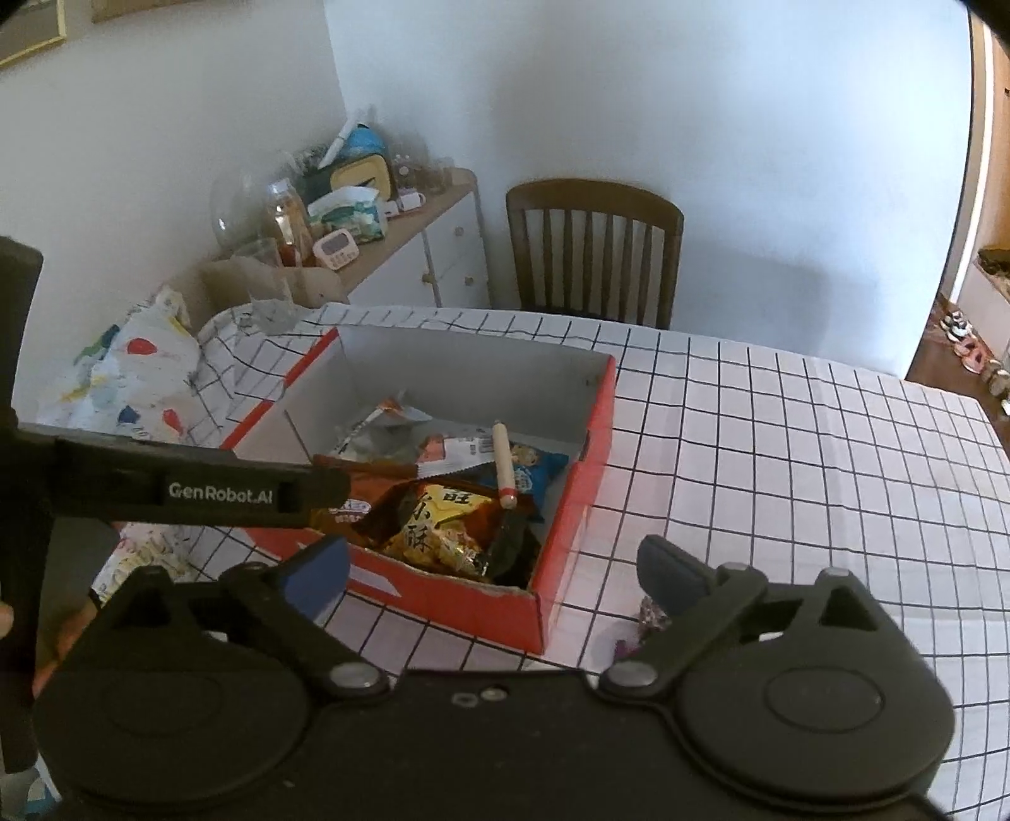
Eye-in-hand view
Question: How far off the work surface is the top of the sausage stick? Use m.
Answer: 0.061 metres

